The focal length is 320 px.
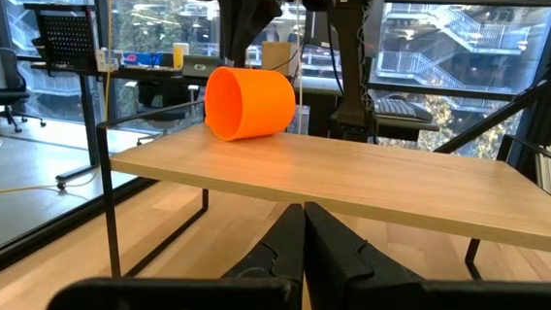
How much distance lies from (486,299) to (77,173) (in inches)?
119.39

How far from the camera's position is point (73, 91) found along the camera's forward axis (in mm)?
3566

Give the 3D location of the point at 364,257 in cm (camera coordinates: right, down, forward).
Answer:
(1.9, 2.2, 6.6)

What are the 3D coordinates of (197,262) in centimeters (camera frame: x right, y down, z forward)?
(-9.7, 13.4, 38.5)

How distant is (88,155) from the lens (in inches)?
116.00

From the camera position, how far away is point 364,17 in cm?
59.1

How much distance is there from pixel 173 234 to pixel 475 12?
10.071 ft

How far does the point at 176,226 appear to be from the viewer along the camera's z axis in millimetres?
459

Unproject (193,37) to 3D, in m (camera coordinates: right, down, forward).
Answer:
(-0.741, -1.058, 2.859)

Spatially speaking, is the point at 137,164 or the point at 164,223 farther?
the point at 164,223

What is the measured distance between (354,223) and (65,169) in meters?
2.858

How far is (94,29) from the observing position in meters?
2.061

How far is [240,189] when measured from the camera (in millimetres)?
260

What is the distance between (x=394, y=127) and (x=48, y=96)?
399.7 centimetres

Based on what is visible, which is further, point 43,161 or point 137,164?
point 43,161

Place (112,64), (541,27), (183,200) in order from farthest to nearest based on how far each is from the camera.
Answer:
1. (541,27)
2. (112,64)
3. (183,200)

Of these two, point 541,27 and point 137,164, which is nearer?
point 137,164

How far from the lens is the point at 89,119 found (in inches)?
104.04

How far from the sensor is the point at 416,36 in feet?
8.916

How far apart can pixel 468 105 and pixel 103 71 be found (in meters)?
2.963

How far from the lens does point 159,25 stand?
9.467 ft

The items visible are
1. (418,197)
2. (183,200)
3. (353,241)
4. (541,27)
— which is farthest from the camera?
(541,27)

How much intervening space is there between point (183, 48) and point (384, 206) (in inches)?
83.66
